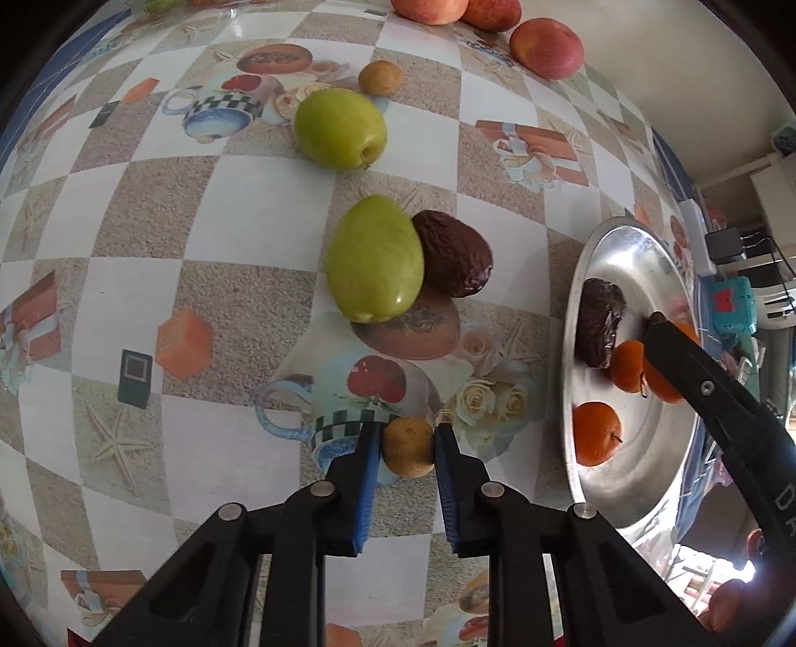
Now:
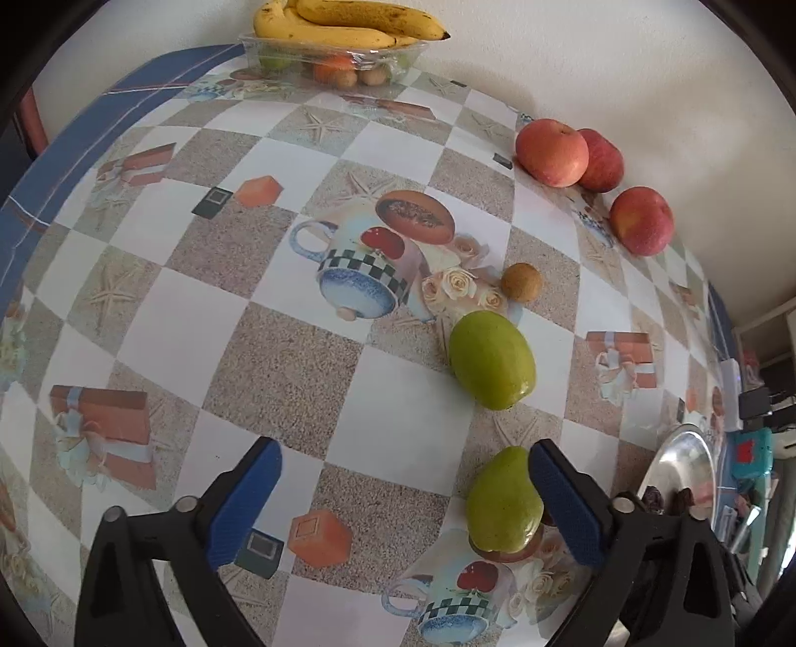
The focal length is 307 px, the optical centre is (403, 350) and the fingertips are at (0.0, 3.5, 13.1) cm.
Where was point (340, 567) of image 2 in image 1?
[204, 373]
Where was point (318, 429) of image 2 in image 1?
[177, 232]
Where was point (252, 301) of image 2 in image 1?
[132, 161]
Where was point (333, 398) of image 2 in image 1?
[191, 203]
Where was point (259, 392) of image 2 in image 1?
[133, 221]
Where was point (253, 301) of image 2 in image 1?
[132, 161]
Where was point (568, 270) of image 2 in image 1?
[445, 73]
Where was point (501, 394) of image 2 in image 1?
[343, 146]
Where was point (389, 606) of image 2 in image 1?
[268, 424]
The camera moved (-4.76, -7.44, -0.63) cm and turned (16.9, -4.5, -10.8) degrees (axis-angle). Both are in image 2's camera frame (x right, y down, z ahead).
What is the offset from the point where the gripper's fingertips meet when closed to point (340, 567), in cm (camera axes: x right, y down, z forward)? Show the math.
Same point in image 1: (204, 373)
Lens distortion: too large to triangulate
Depth by eye ≈ 11.6 cm
Right of the camera ≈ -3.0 cm
Down from the camera ≈ 10.2 cm
Offset = (right, down, depth) − fingertips = (-3.0, 10.2, 11.6) − (0.0, 3.5, 13.1) = (-3.0, 6.7, -1.5) cm
If I closed now, would that point be between the fingertips? no
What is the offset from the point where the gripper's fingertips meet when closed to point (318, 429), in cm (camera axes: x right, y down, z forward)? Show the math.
Same point in image 1: (177, 232)
Lens distortion: too large to triangulate
Depth by eye ≈ 13.4 cm
Right of the camera ≈ -3.9 cm
Down from the camera ≈ 3.6 cm
Offset = (right, down, depth) − fingertips = (-3.9, 3.6, 13.4) − (0.0, 3.5, 13.1) = (-3.9, 0.1, 0.3) cm
If I closed now, would that point be between the fingertips? maybe
